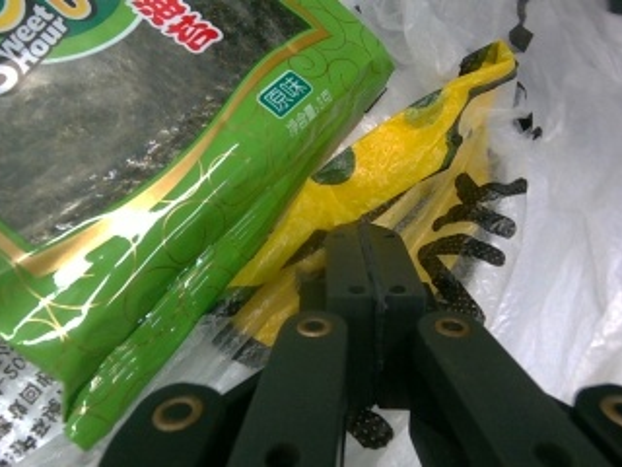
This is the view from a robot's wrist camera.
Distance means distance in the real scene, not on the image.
point [8, 123] distance from point [26, 403]	5.2 cm
point [403, 28] vs point [26, 403] depth delta	6.7 cm
closer one (point [391, 302], point [607, 133])	point [391, 302]
depth of point [69, 364]	7.3 cm
camera proximity point [8, 123] vs point [339, 125]	point [8, 123]
direct distance point [391, 302]–point [607, 133]	16.4 cm
dist point [69, 364] to point [403, 28]	14.0 cm
